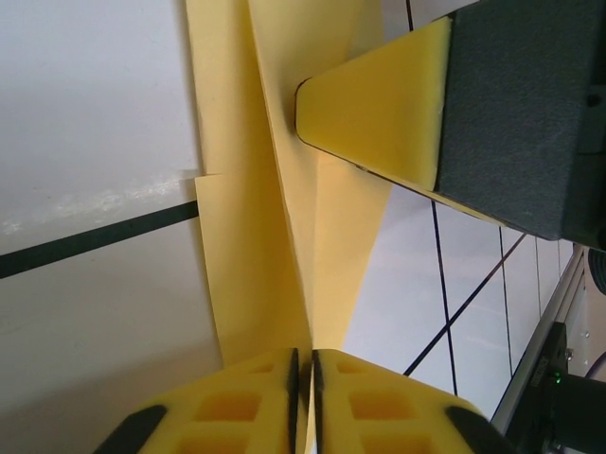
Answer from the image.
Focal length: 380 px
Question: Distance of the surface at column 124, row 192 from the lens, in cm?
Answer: 8.1 centimeters.

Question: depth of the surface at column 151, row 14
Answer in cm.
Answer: 8.5 centimeters.

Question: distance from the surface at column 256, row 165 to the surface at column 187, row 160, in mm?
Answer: 19 millimeters.

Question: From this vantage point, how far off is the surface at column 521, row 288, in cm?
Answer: 30.9 centimeters.

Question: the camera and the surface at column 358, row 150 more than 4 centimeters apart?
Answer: Yes.

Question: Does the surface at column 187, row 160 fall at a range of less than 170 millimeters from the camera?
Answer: Yes.

